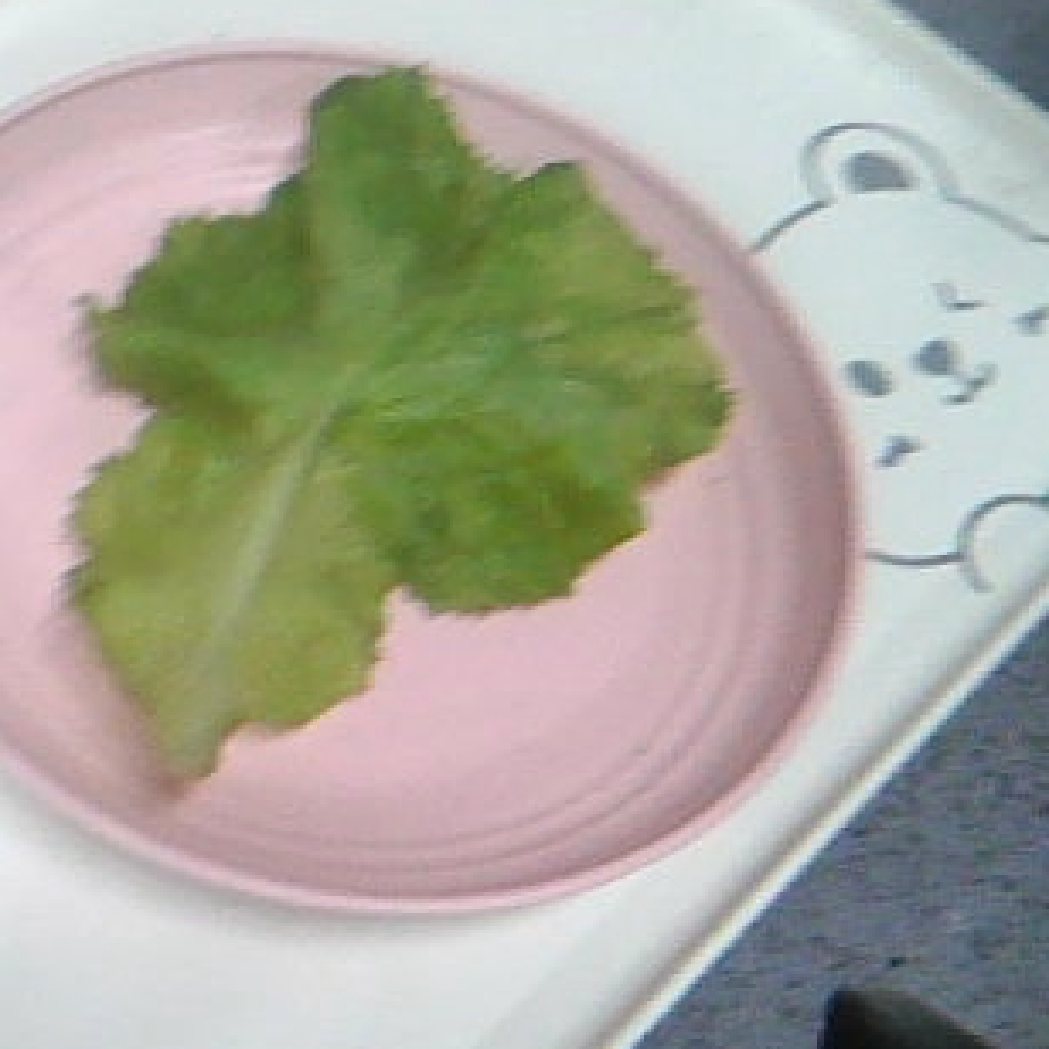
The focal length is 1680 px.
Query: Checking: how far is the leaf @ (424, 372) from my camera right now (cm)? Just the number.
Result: 32.7
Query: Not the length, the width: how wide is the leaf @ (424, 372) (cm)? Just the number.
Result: 10.6
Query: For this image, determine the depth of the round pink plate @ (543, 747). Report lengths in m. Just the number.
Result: 0.324
